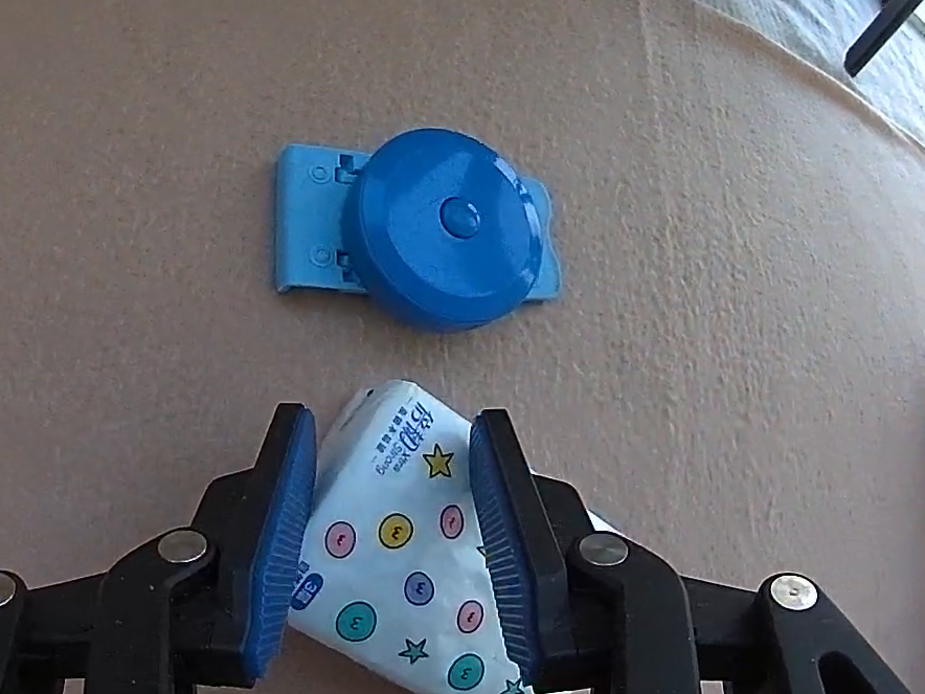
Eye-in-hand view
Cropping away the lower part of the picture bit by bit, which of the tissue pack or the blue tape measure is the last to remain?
the blue tape measure
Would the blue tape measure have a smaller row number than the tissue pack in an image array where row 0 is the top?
yes
